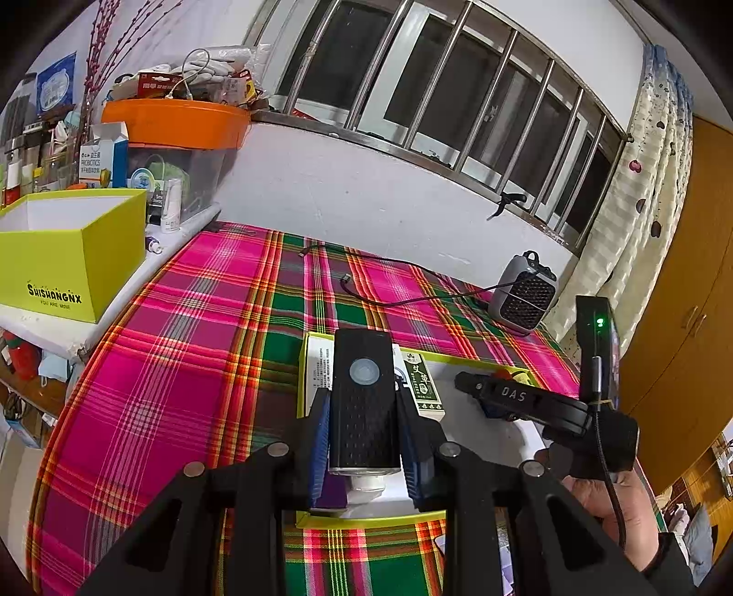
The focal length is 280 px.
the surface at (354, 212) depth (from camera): 0.62 m
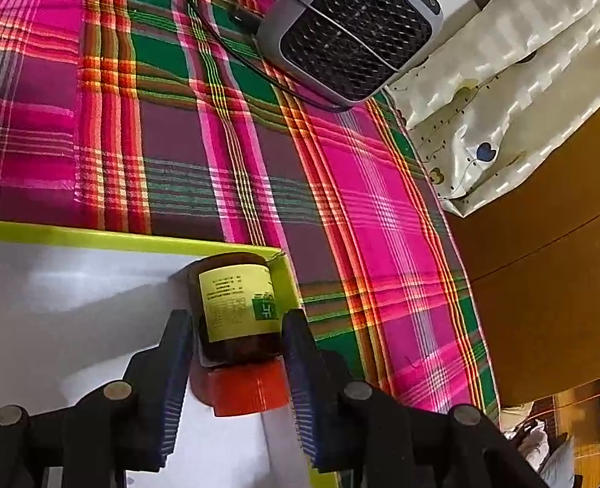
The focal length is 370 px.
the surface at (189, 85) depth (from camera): 0.20 m
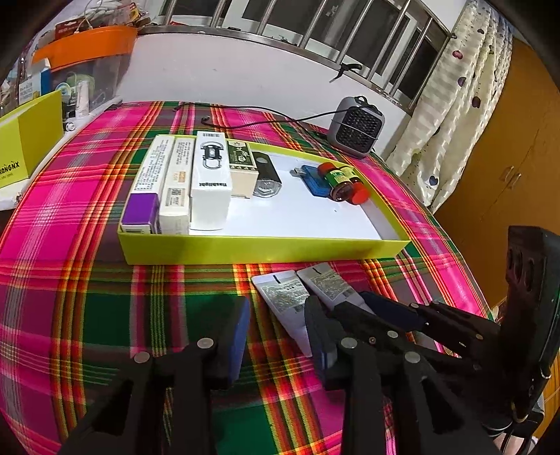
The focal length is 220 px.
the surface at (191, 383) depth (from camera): 0.06 m
